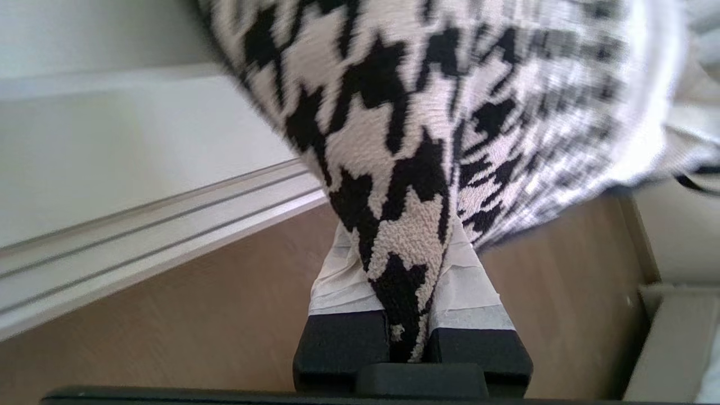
(1) What depth would a depth sensor at the camera report for the surface at x=39, y=172?
A) 123 mm B) 248 mm C) 502 mm
Solution: C
(2) I want to know how far the surface at x=96, y=199 is from the surface at x=169, y=167.
A) 26 mm B) 114 mm C) 239 mm D) 54 mm
Solution: B
(3) Do you think the surface at x=237, y=133 or the surface at x=125, y=218 is closer to the camera?
A) the surface at x=125, y=218 B) the surface at x=237, y=133
Solution: A
(4) Which of the surface at x=274, y=240 and the surface at x=169, y=167 is at the greater distance from the camera?
A) the surface at x=169, y=167 B) the surface at x=274, y=240
Solution: B
(5) Find the real distance, not the image one, between the surface at x=237, y=133 and the surface at x=125, y=218.
A) 149 mm B) 244 mm
Solution: B
(6) Please tell me the depth of the surface at x=96, y=199 as seen from the camera.
A) 534 mm B) 356 mm
Solution: A
